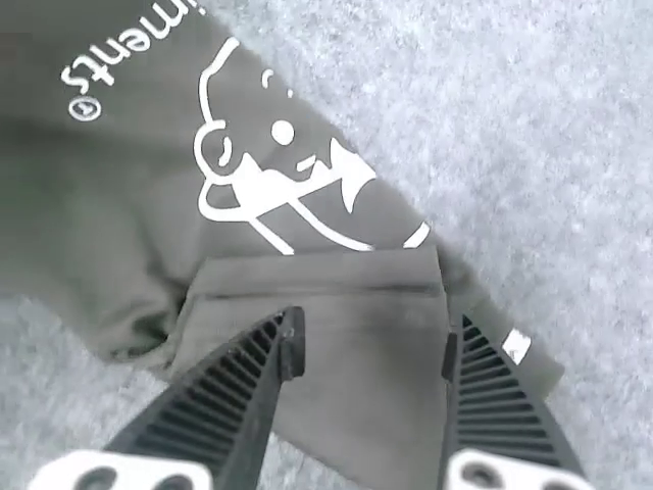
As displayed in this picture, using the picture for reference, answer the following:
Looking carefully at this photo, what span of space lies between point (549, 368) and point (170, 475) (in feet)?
0.719

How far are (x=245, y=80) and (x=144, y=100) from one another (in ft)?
0.157

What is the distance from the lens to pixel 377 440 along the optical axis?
209 mm

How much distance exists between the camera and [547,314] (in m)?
0.255

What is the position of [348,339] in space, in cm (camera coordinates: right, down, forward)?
(0.6, 4.3, 20.9)

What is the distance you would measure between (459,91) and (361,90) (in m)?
0.057

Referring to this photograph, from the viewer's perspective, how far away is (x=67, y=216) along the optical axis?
191 mm

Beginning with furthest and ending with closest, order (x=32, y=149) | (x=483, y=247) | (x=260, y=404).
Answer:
(x=483, y=247), (x=32, y=149), (x=260, y=404)

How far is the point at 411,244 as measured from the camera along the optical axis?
0.227m

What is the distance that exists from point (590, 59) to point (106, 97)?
0.881ft

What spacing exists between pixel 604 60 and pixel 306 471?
28.9 centimetres

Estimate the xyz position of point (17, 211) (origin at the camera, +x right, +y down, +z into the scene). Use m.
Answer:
(-0.129, -0.014, 0.187)

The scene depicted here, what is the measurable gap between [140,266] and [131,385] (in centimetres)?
5.4

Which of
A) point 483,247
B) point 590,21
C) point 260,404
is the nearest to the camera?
point 260,404

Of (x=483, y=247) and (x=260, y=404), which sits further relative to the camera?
(x=483, y=247)

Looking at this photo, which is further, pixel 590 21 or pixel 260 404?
pixel 590 21

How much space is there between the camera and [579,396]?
0.254 meters

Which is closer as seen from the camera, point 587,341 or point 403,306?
point 403,306

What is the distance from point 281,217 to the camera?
21.7 centimetres

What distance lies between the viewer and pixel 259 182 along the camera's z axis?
0.214m

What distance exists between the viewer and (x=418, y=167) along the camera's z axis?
247 millimetres

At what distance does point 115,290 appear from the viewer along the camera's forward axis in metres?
0.195

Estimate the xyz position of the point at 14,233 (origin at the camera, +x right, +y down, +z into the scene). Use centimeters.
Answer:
(-13.0, -0.5, 18.6)
